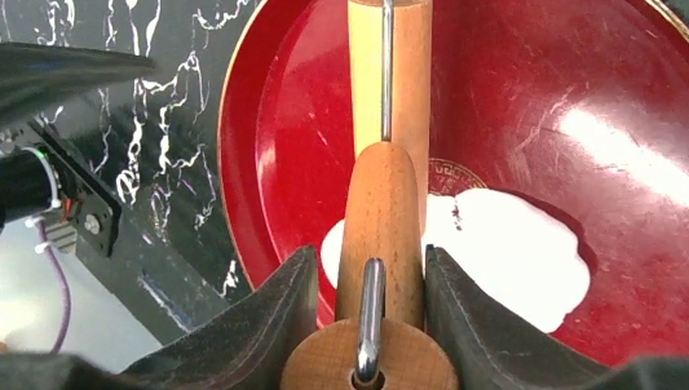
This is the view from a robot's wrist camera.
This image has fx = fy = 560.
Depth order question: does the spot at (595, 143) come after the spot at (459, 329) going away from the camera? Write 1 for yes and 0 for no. 1
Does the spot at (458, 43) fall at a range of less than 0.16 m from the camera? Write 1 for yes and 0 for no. 0
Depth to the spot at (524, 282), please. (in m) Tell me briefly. Close to 0.279 m.
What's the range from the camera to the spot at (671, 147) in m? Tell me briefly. Approximately 0.222 m.
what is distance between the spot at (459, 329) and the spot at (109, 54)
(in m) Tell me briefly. 0.184 m or so.
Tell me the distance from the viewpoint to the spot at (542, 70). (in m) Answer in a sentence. It's 0.245 m away.
